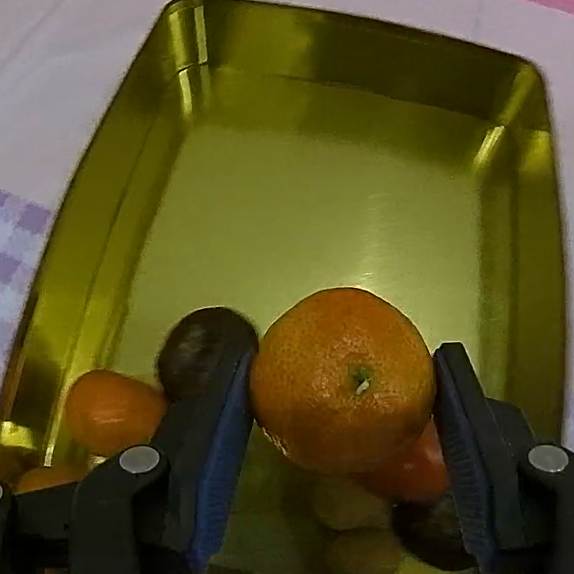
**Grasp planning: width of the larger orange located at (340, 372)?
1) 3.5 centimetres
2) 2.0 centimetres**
1

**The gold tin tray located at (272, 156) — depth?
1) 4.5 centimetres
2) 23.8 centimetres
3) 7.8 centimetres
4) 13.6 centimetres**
2

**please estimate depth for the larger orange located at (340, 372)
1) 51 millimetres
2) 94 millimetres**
2

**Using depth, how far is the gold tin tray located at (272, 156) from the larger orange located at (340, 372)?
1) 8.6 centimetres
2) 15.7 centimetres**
2

